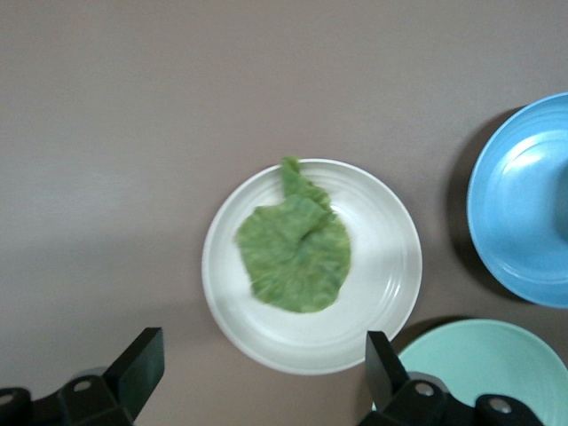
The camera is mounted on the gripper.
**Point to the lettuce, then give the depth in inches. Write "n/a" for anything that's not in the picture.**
<296, 259>, 12.6 inches

